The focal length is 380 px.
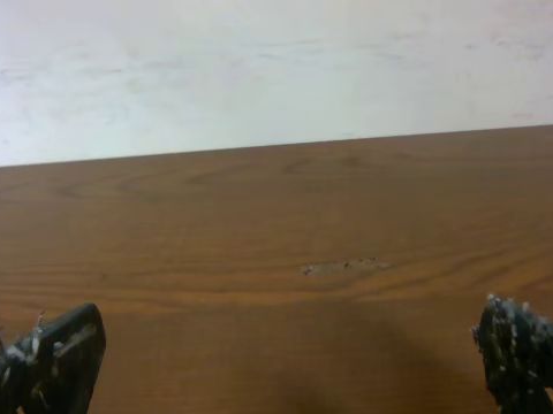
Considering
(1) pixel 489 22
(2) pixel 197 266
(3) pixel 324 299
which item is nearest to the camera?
(3) pixel 324 299

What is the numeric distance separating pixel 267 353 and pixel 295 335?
0.03 m

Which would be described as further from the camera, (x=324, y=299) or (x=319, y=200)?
(x=319, y=200)

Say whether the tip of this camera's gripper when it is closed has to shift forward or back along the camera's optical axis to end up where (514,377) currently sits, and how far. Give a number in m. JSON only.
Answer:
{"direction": "back", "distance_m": 0.021}

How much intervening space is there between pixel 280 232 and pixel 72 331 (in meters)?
0.32

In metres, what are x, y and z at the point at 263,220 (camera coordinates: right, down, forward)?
(-0.015, 0.015, 0.426)

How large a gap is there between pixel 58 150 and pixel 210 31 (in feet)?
1.03

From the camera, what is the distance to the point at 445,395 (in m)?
0.24

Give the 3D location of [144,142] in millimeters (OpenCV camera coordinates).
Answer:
(-206, -102, 589)

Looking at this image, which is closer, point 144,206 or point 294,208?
point 294,208

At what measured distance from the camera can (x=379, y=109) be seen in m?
0.55

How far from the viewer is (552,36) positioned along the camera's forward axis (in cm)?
48.3

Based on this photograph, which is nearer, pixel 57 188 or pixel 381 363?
pixel 381 363

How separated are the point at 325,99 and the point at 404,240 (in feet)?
0.86

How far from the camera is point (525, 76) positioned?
0.51 m

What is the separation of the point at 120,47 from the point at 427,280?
492mm

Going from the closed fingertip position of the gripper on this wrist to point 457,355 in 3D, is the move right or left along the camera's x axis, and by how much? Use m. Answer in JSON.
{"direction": "right", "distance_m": 0.127}

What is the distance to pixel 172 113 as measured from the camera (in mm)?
563

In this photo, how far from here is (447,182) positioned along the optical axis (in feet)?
1.50

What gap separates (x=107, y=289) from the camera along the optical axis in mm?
355

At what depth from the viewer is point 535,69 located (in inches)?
19.95

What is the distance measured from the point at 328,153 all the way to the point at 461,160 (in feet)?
0.59

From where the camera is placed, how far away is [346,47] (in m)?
0.50

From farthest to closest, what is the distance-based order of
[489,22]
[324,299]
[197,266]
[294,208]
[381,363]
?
1. [489,22]
2. [294,208]
3. [197,266]
4. [324,299]
5. [381,363]

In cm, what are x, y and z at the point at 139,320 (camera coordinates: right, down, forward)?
(-11.6, 9.6, 31.9)

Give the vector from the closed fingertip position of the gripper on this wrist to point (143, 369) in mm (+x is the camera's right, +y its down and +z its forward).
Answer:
(-100, 87, 183)

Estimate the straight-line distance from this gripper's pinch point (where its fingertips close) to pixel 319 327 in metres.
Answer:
0.21
